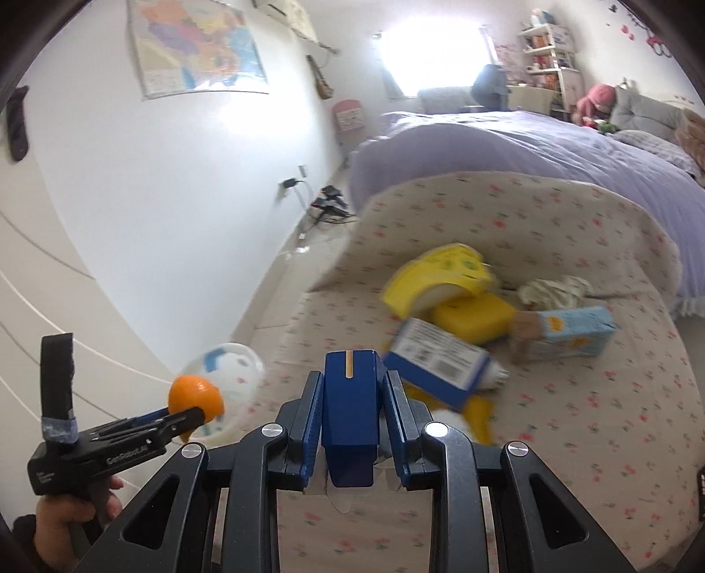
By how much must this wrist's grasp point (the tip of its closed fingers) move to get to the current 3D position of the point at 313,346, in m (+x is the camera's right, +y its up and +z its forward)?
(-0.054, -0.011, 0.224)

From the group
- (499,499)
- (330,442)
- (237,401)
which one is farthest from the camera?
(237,401)

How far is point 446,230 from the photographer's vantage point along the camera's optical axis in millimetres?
300

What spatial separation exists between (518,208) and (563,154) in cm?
26.9

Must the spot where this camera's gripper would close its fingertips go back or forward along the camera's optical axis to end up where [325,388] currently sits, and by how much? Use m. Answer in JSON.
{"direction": "back", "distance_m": 0.020}

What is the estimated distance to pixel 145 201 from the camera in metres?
0.515

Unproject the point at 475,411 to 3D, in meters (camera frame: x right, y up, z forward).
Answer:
(0.109, -0.091, 0.215)

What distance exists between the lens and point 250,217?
1.007 m

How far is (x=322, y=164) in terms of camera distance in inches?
77.49

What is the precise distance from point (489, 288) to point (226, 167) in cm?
100.0

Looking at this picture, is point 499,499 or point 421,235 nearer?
point 499,499

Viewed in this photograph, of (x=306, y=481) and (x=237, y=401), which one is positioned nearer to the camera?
(x=306, y=481)

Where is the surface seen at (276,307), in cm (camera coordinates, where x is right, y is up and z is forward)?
(-29.9, 1.1, 102.2)

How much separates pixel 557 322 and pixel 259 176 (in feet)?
4.061

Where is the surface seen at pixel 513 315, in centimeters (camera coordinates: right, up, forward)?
(15.8, -0.5, 23.7)

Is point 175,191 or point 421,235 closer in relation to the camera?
point 421,235

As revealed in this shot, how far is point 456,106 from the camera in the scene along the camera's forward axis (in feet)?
6.146

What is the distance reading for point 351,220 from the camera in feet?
4.746

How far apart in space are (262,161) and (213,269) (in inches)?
26.35

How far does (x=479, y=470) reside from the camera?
61 mm

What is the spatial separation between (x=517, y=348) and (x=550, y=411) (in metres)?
0.073

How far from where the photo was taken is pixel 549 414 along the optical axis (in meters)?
0.197

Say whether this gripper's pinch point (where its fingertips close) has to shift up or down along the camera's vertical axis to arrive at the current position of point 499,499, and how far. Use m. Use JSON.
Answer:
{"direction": "down", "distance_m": 0.016}

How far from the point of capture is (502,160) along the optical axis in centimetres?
26.1

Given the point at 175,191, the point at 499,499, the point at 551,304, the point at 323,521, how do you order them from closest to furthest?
the point at 499,499 → the point at 323,521 → the point at 551,304 → the point at 175,191

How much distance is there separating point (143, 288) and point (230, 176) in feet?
1.932

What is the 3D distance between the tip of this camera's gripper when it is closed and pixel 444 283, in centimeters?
16.4
